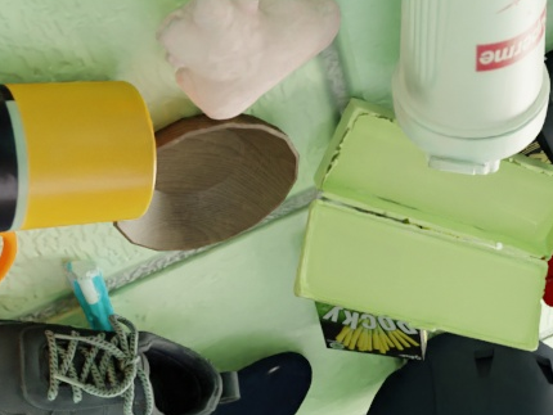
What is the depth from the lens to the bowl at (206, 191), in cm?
71.4
